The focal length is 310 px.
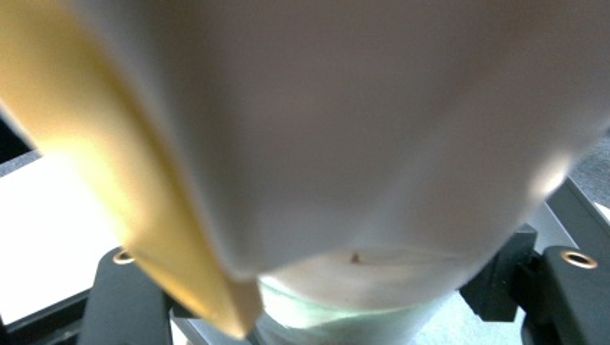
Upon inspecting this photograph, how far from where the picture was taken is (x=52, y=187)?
0.30m

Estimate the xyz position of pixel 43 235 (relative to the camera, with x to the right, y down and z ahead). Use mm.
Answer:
(-222, 54, 265)

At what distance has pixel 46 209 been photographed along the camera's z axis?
0.928 ft

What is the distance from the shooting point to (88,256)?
25.3 centimetres

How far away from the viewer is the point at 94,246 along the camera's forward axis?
10.21 inches

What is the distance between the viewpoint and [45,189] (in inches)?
11.77

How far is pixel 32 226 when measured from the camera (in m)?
0.27

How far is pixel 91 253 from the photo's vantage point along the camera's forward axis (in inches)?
10.01

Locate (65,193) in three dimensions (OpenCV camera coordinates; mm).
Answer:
(-228, 20, 296)

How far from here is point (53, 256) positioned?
0.25m
